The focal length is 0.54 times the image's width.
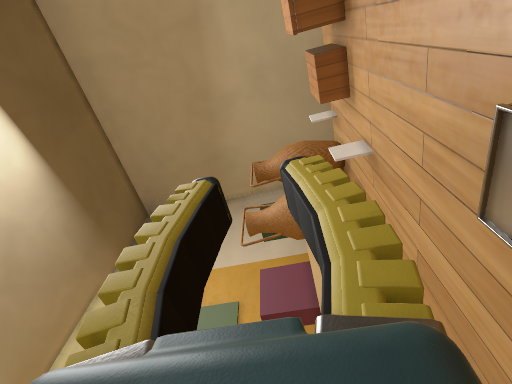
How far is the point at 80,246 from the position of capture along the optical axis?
2050 millimetres

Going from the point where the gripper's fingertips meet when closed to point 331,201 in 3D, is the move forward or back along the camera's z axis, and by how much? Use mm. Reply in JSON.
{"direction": "back", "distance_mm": 44}

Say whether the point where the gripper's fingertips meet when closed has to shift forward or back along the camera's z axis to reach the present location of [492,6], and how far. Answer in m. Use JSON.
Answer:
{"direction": "forward", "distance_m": 0.246}

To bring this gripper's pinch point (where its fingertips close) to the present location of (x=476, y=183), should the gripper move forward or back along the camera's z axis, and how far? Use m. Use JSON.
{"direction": "forward", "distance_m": 0.357}

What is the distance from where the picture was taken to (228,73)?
2311mm

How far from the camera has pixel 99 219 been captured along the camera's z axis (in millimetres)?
2301

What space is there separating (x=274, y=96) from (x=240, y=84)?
30.2 centimetres

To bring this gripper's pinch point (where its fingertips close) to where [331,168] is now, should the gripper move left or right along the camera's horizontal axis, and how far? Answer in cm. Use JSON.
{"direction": "right", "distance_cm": 3.2}

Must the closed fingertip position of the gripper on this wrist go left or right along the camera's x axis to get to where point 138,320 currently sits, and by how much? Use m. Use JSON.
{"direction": "left", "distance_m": 0.030}

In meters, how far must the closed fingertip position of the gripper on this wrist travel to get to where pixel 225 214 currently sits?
0.02

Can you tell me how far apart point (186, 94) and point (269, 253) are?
1.49 metres

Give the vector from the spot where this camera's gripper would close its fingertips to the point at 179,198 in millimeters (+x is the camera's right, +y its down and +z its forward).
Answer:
(-33, 0, -16)

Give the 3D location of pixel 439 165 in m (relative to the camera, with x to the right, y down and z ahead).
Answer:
(0.394, -0.057, 0.608)

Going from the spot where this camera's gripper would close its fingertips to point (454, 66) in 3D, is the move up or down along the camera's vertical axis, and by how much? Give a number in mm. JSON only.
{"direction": "up", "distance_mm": 221}

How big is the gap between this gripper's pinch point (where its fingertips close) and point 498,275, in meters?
0.56

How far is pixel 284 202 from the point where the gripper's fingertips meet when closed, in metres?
1.23

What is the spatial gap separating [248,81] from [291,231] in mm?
1504

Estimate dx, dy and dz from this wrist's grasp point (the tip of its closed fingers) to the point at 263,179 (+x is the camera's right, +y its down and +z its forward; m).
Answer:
(0.046, -0.078, 1.556)

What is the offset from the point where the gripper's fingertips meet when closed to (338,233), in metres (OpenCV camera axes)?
(0.024, 0.009, -0.059)

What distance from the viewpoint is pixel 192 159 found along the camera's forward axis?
270.0cm
